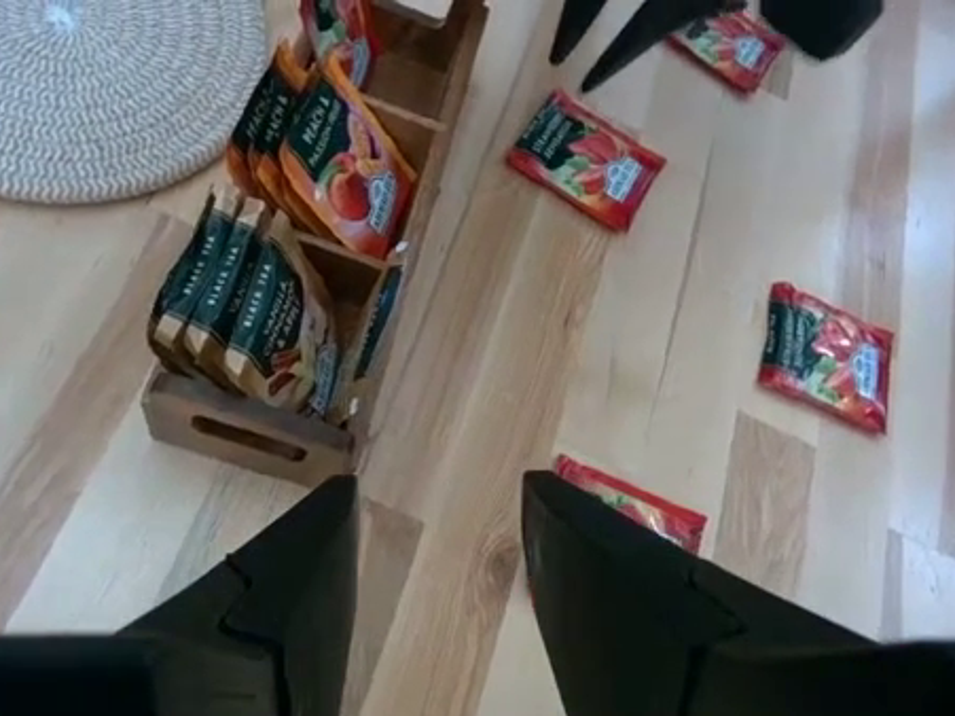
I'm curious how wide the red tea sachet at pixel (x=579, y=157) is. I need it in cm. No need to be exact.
~7 centimetres
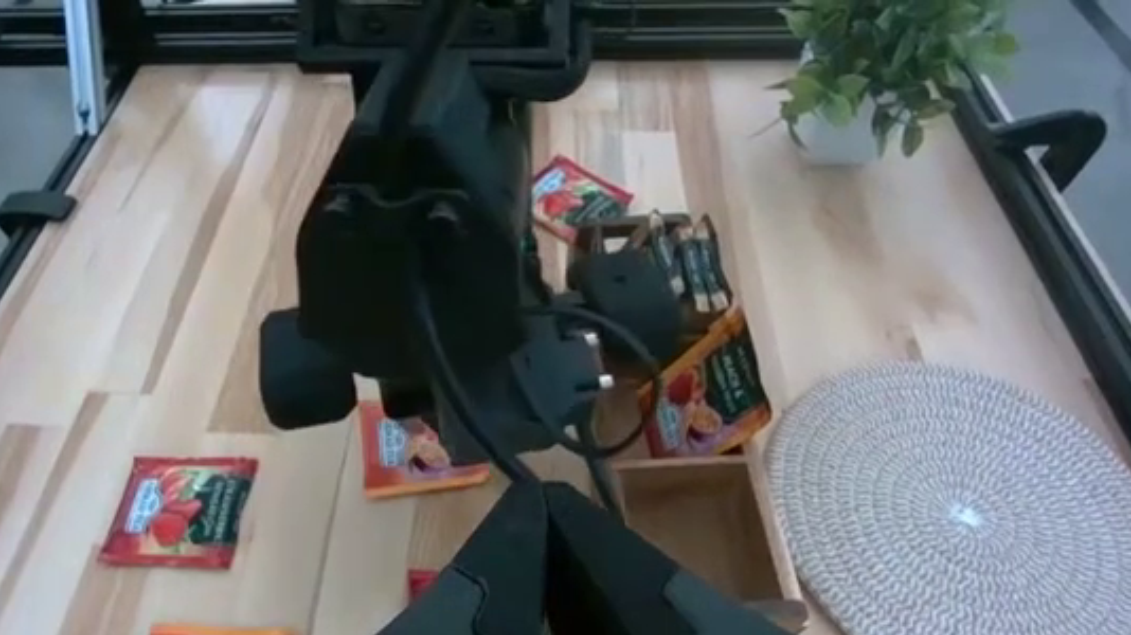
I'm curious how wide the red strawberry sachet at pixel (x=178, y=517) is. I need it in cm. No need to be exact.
~7 centimetres
